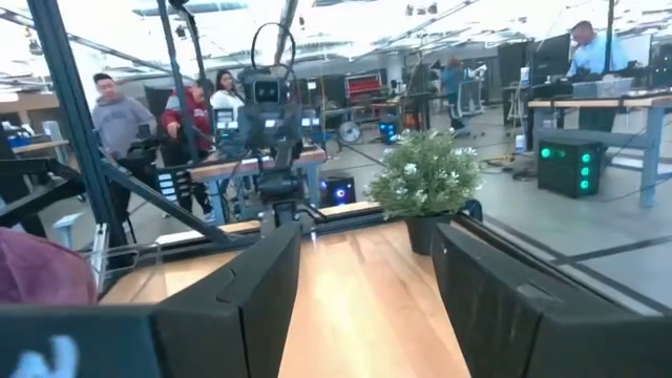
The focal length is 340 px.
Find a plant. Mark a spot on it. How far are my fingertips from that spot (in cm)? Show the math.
Where the fingertips would meet: at (369, 247), depth ≈ 10.9 cm
Plant: at (431, 180), depth ≈ 54.1 cm
Ahead = object depth − fingertip depth = 54.1 − 10.9 = 43.2 cm
Right of the fingertips ≈ 14.0 cm
Down from the fingertips ≈ -3.3 cm
Straight-line distance = √(ahead² + right² + down²) = √(43.2² + 14.0² + (-3.3)²) = 45.5 cm
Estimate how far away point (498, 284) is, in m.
0.07
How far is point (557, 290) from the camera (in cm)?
6.7
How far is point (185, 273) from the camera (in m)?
0.68
